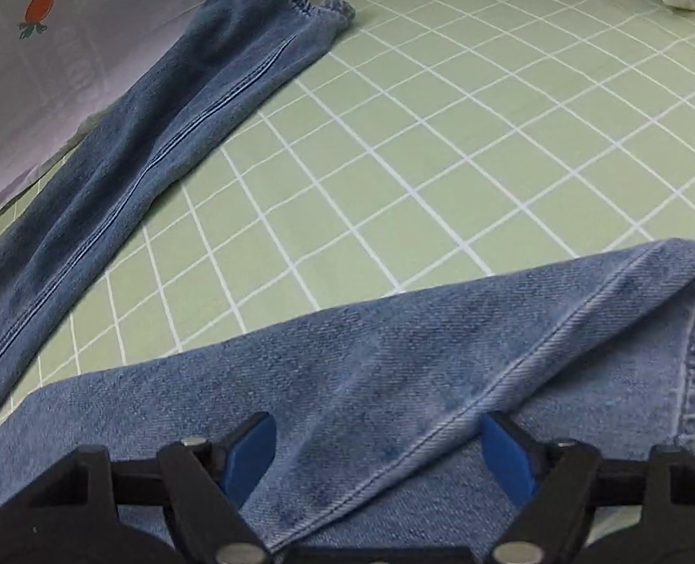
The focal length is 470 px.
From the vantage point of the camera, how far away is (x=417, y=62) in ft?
1.039

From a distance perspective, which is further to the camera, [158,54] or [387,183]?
[158,54]

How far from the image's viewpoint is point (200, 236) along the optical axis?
28.3 cm

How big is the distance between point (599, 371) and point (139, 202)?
0.297 meters

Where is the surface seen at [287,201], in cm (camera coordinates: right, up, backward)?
(-3.6, 4.7, -27.5)

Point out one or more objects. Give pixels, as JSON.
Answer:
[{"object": "jeans", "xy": [405, 371]}]

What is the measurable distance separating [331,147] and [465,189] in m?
0.094

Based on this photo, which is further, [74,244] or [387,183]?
[74,244]

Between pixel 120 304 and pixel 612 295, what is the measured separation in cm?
26.9

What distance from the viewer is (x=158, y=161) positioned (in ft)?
1.059

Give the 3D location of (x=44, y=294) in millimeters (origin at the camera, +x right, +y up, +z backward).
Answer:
(-224, -7, -297)

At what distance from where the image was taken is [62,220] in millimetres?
312

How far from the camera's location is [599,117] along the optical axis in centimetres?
24.3

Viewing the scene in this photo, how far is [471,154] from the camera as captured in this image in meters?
0.253

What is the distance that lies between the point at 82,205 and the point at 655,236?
371mm

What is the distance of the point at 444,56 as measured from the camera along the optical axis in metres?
0.312

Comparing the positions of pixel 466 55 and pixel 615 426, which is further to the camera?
pixel 466 55

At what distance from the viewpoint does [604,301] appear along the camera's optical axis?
0.460 ft
